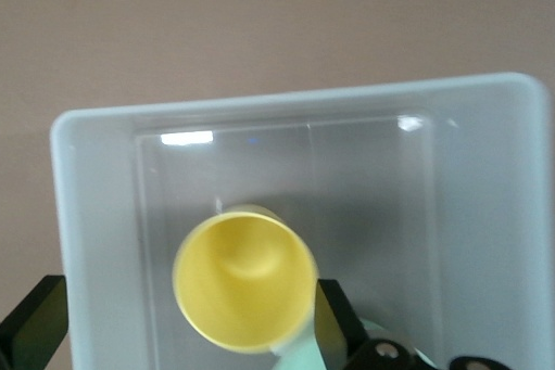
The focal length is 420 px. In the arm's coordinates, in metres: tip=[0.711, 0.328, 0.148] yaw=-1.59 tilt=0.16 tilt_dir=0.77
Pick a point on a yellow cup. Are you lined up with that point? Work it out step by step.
Yellow cup: at (243, 269)
Where the gripper would land: (227, 234)
Gap right in the image ≈ 0.010 m
Gap up in the image ≈ -0.026 m
Image right, in the arm's axes = (cos(yaw), sin(yaw)) = (cos(-1.59), sin(-1.59)) = (-0.019, -1.000)
Image up, in the arm's axes = (-sin(yaw), cos(yaw)) = (1.000, -0.019)
Move = gap right · image right + gap up · image up = 0.010 · (-0.019, -1.000) + (-0.026) · (1.000, -0.019) = (-0.026, -0.010) m
Goal = tip + move = (0.711, 0.328) + (-0.026, -0.010) = (0.685, 0.318) m
Length of the move = √((-0.026)² + (-0.010)²) = 0.028 m
Lined up (within 0.02 m)? 0.028 ≥ 0.02, so no
